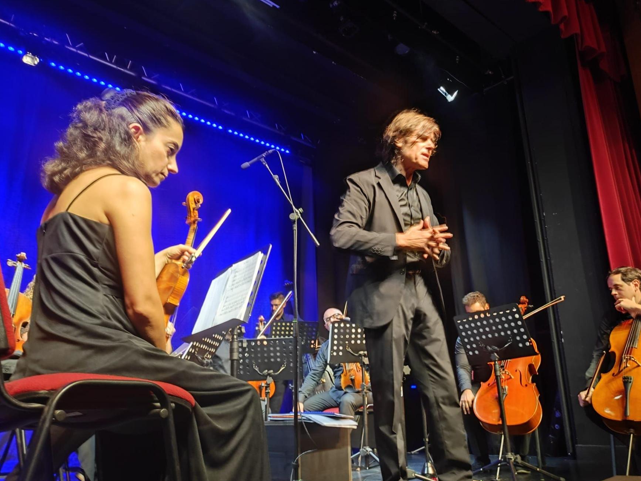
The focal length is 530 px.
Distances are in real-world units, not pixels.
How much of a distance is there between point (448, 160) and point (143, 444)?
6.10 meters

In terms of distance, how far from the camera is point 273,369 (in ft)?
14.3

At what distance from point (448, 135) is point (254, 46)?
111 inches

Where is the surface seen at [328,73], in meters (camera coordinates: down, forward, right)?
(-2.25, 7.11, 0.11)

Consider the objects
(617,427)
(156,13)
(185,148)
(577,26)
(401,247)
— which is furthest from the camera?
(185,148)

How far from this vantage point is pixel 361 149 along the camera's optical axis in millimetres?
8327

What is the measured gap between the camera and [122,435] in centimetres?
176

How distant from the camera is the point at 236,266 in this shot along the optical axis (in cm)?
334

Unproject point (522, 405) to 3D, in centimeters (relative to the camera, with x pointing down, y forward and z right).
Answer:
(134, 426, 164)

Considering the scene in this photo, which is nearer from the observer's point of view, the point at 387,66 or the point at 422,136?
the point at 422,136

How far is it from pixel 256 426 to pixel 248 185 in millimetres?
7369

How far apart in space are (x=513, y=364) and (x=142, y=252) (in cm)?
375

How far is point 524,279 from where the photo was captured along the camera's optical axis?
19.9 ft

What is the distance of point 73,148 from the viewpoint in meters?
1.85

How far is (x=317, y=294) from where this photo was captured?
859cm

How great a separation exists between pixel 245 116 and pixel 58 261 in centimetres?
677

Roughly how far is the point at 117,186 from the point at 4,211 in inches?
208

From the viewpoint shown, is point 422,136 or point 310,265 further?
point 310,265

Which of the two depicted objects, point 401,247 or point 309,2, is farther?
point 309,2

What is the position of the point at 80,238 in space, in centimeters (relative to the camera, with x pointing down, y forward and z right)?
(-1, 154, -69)

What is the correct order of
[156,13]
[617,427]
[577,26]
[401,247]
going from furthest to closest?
[156,13], [577,26], [617,427], [401,247]

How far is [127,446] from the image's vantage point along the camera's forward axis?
68.8 inches

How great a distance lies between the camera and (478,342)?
3.97 m
